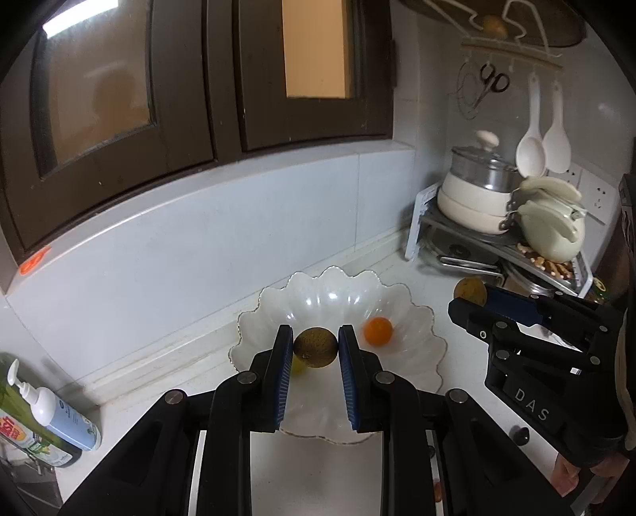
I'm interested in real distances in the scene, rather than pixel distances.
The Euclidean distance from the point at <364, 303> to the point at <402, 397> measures 34.0 cm.
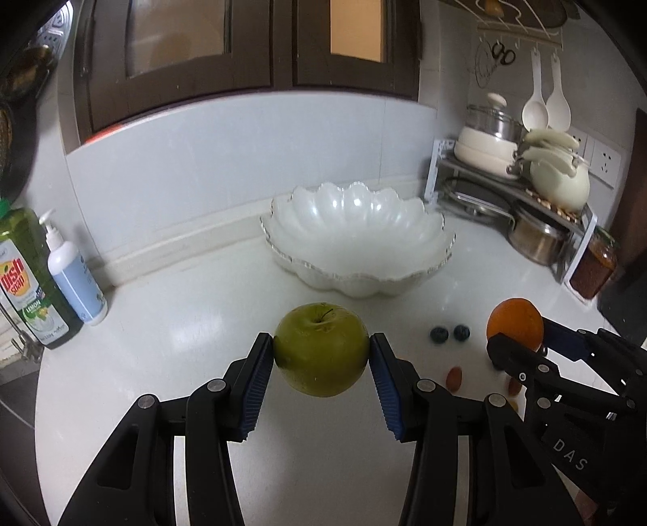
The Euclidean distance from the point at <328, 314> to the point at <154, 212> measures 36.6 cm.
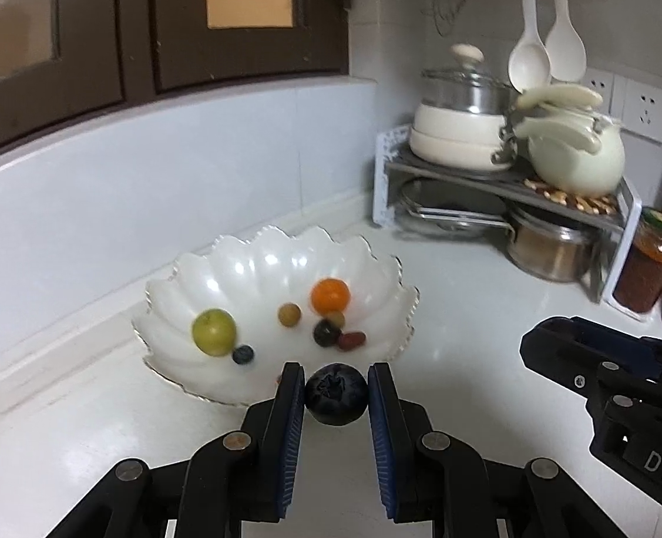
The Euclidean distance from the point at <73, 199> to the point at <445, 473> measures 39.4 cm.
